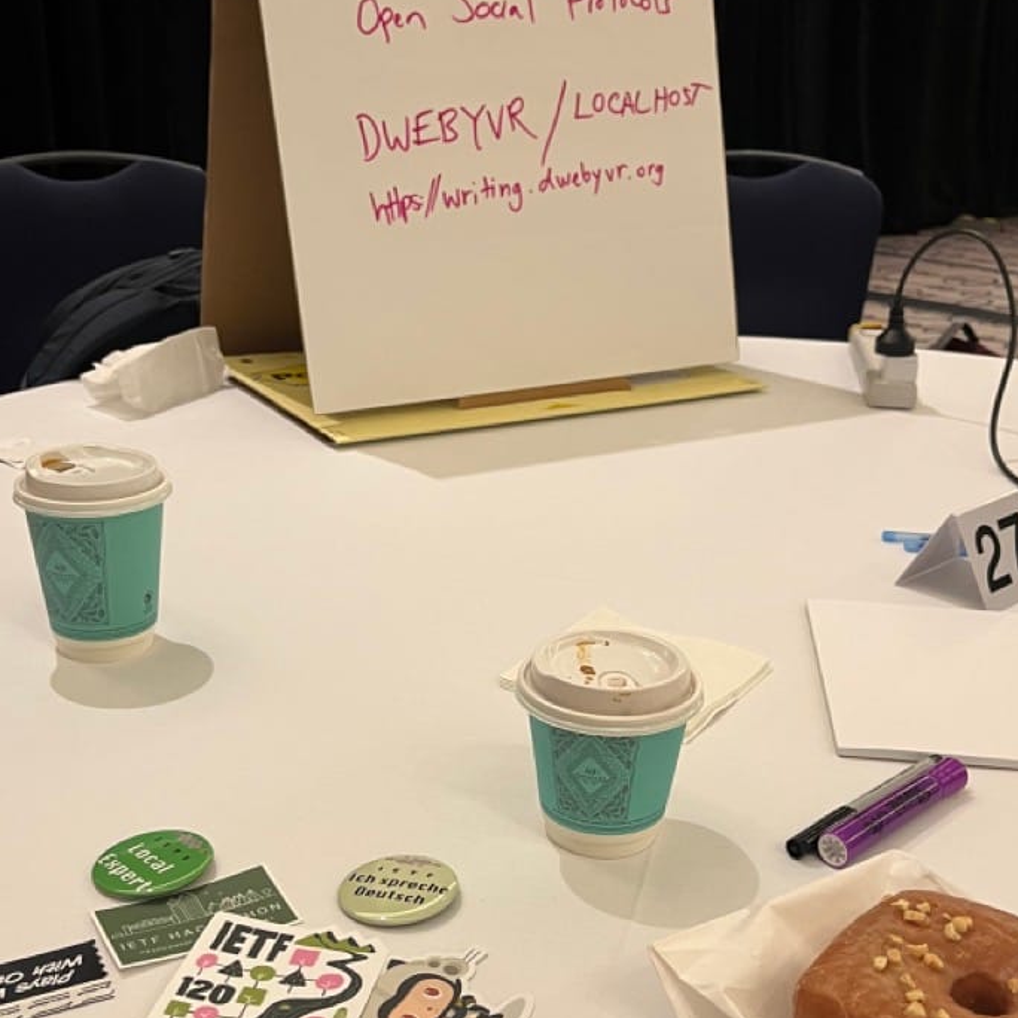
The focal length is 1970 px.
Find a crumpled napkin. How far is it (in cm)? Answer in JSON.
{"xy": [703, 661], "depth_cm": 107.5}
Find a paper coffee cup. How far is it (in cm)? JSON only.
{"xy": [606, 735], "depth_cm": 86.2}
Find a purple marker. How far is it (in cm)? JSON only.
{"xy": [889, 813], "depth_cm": 92.7}
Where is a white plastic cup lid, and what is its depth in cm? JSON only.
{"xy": [610, 682], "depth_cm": 87.5}
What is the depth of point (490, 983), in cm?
82.0
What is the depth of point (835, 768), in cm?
98.7
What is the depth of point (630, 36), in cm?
155.4
